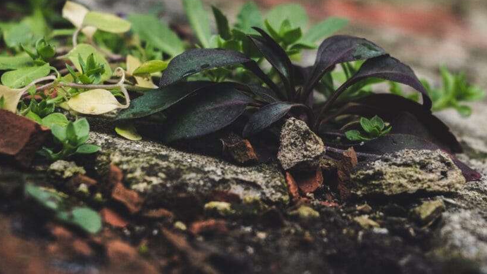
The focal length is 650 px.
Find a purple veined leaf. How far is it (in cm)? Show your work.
Location: (412, 144)
Opposite edges: (354, 147), (480, 174)
Span in the image = √((480 − 354)² + (174 − 147)²) = 129 px
Actual span ≈ 5.7 cm
Depth = focal length × actual span / span in the image = 650 × 5.7 / 129 = 28.7 cm
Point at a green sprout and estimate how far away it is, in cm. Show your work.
Location: (70, 140)
Opposite edges: (39, 153), (89, 132)
Span in the image = √((89 − 39)² + (153 − 132)²) = 54 px
Actual span ≈ 2.1 cm
Depth = focal length × actual span / span in the image = 650 × 2.1 / 54 = 25.3 cm
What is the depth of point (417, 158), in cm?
26.7
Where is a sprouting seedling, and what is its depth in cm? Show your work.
Location: (447, 92)
Opposite edges: (389, 88), (484, 94)
Span in the image = √((484 − 389)² + (94 − 88)²) = 95 px
Actual span ≈ 5.4 cm
Depth = focal length × actual span / span in the image = 650 × 5.4 / 95 = 36.9 cm
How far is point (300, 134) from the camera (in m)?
0.266
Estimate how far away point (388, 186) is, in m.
0.259
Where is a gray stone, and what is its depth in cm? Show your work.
Location: (187, 172)
Opposite edges: (89, 141), (286, 192)
Span in the image = √((286 − 89)² + (192 − 141)²) = 203 px
Actual span ≈ 8.0 cm
Depth = focal length × actual span / span in the image = 650 × 8.0 / 203 = 25.6 cm
